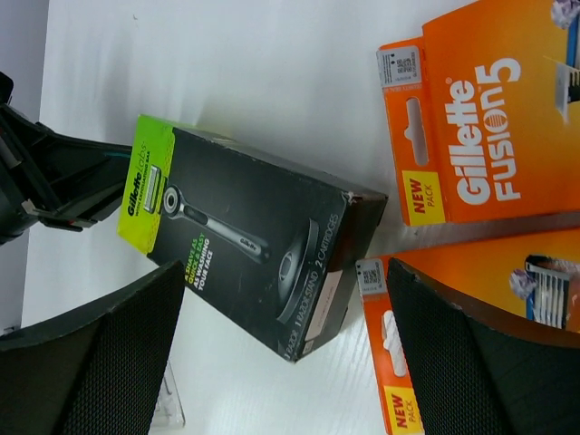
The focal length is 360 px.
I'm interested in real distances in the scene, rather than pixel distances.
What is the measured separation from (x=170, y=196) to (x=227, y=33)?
141 millimetres

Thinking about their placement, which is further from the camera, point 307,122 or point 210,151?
point 307,122

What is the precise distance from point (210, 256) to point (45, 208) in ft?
0.461

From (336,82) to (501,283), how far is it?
150 millimetres

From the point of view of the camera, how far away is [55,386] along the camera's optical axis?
0.068m

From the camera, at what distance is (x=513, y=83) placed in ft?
0.507

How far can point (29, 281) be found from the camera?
20.17 inches

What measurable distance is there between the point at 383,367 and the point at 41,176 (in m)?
0.269

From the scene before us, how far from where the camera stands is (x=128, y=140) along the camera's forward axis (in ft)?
1.176

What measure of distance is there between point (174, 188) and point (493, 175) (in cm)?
18.7

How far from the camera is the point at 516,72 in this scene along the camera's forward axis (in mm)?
154

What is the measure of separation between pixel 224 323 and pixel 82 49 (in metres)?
0.355

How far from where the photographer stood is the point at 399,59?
0.601 ft

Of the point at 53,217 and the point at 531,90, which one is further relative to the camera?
the point at 53,217

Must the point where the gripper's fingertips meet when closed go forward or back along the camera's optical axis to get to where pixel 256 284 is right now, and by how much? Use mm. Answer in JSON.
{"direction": "forward", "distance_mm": 50}

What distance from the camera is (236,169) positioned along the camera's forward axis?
0.205 meters

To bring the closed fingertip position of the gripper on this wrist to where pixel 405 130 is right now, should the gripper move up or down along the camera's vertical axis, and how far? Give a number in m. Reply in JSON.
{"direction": "up", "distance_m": 0.067}

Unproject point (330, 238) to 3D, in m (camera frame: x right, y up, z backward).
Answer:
(0.020, -0.010, -0.171)

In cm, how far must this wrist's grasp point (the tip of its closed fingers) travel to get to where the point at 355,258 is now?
6.4

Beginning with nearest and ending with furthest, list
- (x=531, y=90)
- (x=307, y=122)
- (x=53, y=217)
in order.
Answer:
(x=531, y=90) < (x=307, y=122) < (x=53, y=217)

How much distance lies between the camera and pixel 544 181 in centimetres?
14.9

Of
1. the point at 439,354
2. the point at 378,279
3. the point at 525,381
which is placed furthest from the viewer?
the point at 378,279

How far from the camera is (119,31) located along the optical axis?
0.361m

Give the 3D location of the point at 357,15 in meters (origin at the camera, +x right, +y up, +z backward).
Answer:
(0.043, 0.125, -0.217)

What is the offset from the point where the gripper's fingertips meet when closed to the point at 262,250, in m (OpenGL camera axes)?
(-0.012, 0.003, -0.047)

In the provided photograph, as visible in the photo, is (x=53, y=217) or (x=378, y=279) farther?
(x=53, y=217)

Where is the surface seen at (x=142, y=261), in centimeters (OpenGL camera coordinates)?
(-14.5, -4.3, -35.2)
